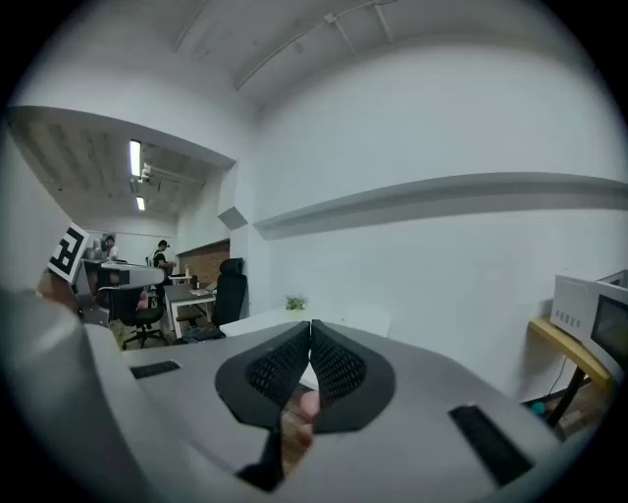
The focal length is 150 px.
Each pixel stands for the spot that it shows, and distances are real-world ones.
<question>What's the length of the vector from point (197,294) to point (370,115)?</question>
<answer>2.34 metres</answer>
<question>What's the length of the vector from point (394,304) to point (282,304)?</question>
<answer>0.93 metres</answer>
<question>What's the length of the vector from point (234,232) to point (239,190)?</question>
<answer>0.47 metres</answer>
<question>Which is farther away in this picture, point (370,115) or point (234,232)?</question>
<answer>point (234,232)</answer>
